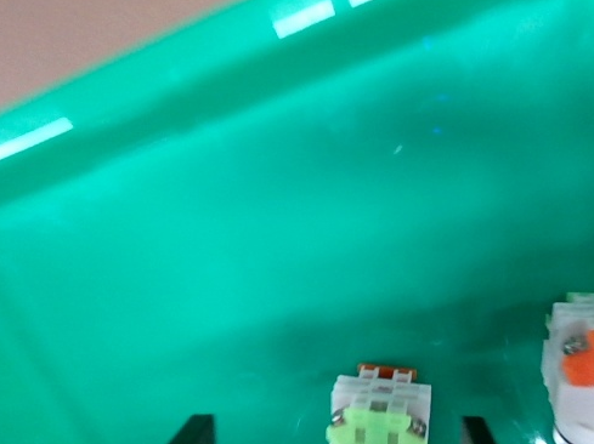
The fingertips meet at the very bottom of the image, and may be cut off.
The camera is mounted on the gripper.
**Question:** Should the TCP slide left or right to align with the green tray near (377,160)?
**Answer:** Right

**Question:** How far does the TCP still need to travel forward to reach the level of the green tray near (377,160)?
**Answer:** 0.7 cm

